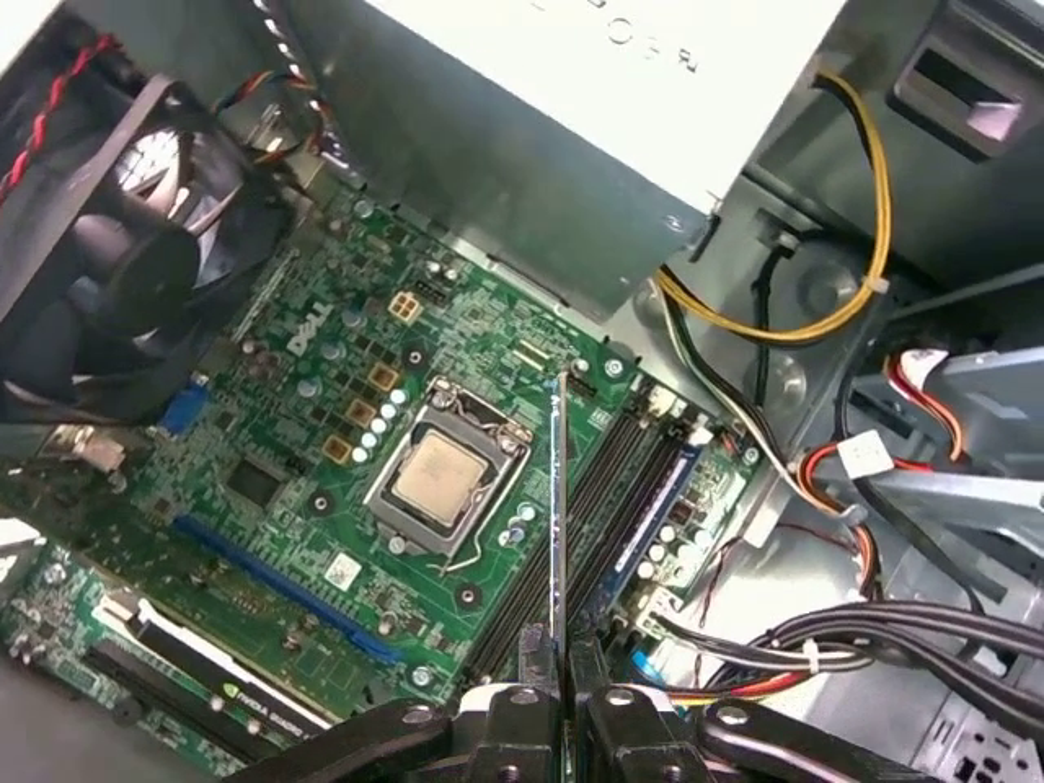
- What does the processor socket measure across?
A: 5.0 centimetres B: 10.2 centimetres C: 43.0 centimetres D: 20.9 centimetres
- A: 5.0 centimetres
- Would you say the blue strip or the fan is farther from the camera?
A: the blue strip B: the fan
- A: the blue strip
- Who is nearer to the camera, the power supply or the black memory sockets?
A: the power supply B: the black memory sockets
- A: the power supply
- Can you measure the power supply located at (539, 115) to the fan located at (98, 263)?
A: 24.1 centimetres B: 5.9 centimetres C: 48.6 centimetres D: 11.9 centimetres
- D: 11.9 centimetres
